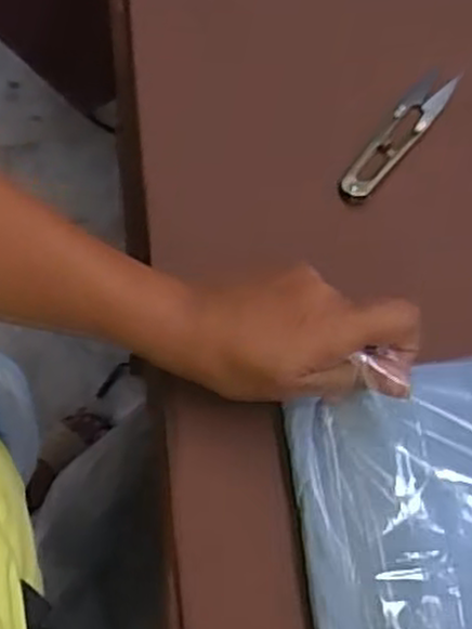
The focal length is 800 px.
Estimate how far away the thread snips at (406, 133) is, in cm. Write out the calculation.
Edge pixels: (456, 76), (349, 204)
True span ≈ 10.1 cm
Apparent span = √((456 − 349)² + (204 − 76)²) = 167 px
Depth = focal length × true span ÷ apparent span = 800 × 10.1 ÷ 167 = 48.4 cm
